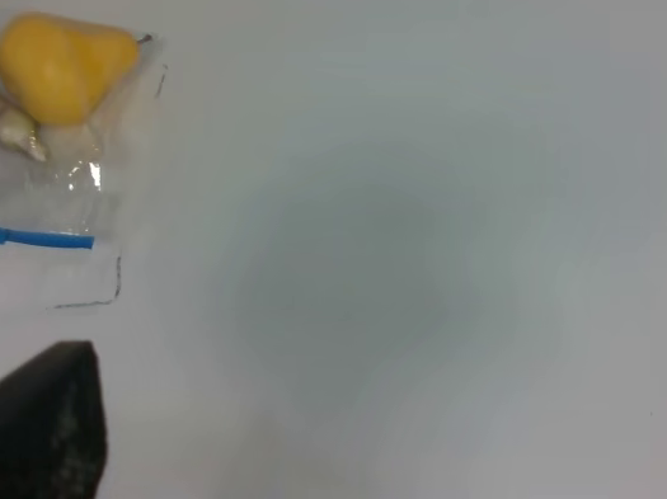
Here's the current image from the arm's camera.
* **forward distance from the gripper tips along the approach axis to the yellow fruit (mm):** 400
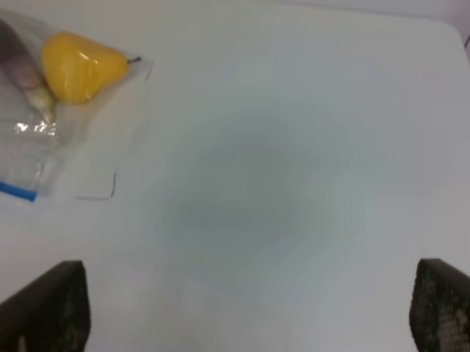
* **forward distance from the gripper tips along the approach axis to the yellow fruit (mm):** 395
